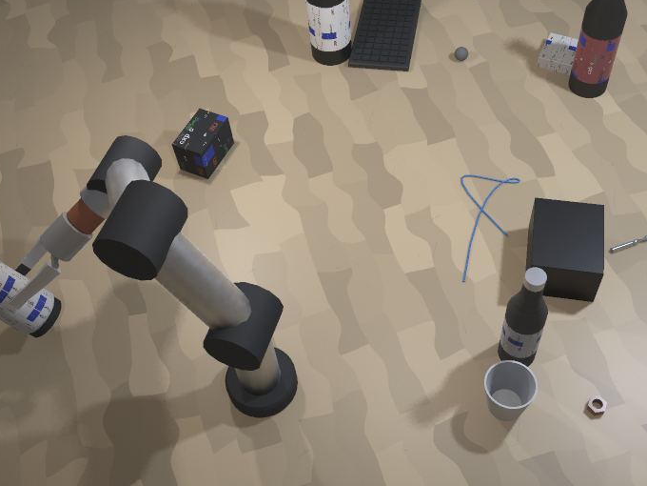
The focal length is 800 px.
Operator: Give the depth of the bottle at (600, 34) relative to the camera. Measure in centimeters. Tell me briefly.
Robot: The bottle at (600, 34) sits about 148 cm away.
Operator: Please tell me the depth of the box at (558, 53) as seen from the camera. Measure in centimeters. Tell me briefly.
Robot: About 165 cm.
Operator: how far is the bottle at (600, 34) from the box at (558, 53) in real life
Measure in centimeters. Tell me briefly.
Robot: It comes to 18 cm.
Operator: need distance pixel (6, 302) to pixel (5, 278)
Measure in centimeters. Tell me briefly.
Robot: Around 4 cm, point to point.
